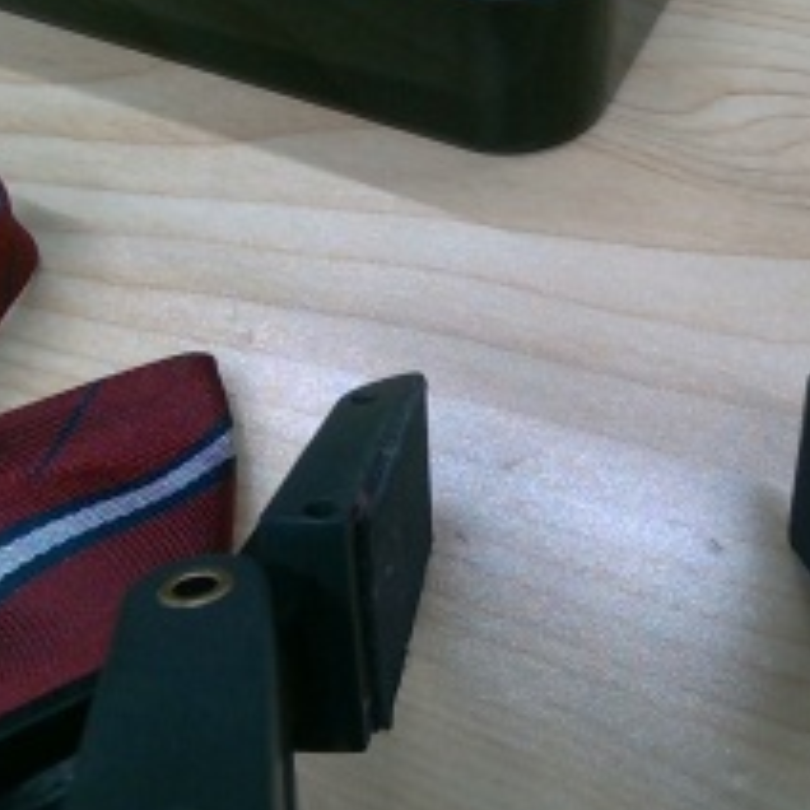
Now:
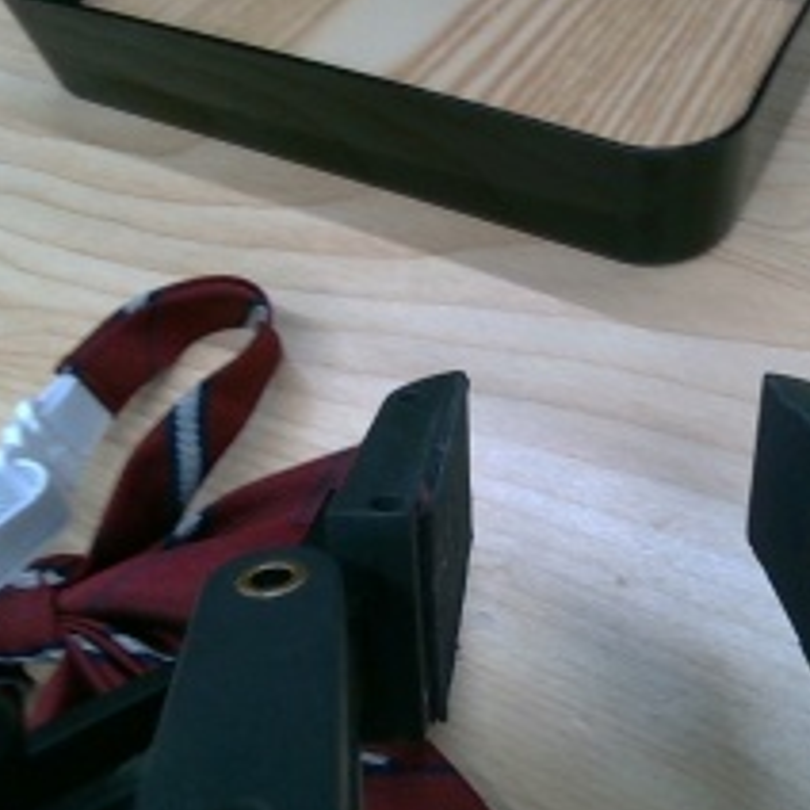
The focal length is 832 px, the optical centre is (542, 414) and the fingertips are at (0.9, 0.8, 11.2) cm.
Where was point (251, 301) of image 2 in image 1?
out of view
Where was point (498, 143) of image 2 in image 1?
[331, 7]
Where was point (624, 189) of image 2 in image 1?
[478, 59]
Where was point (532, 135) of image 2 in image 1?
out of view
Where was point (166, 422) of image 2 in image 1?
out of view
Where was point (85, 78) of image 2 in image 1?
out of view
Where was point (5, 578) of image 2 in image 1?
out of view
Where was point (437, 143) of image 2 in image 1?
[255, 9]
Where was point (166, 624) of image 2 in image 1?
out of view
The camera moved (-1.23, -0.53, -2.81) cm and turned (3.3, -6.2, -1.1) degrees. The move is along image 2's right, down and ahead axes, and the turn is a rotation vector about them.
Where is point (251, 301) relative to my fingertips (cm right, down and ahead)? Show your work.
Same point in image 1: out of view, so can't triangulate
Depth by eye: about 16.4 cm
Right of the camera = (x - centre x) * depth / focal length = (251 - 542) * 16.4 / 832 = -5.7 cm
Down from the camera = (y - centre y) * depth / focal length = (301 - 414) * 16.4 / 832 = -2.2 cm
Offset = (right, down, depth) - fingertips = (-5.7, -2.2, 16.4) - (0.9, 0.8, 11.2) = (-6.6, -3.0, 5.2) cm
Would the fingertips close on that exact spot? no
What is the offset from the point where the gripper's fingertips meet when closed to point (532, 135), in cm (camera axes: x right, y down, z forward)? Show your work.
Same point in image 1: out of view, so can't triangulate
Depth by eye: about 15.6 cm
Right of the camera = (x - centre x) * depth / focal length = (532 - 542) * 15.6 / 832 = -0.2 cm
Down from the camera = (y - centre y) * depth / focal length = (135 - 414) * 15.6 / 832 = -5.2 cm
Offset = (right, down, depth) - fingertips = (-0.2, -5.2, 15.6) - (0.9, 0.8, 11.2) = (-1.1, -6.0, 4.4) cm
Would the fingertips close on that exact spot? no
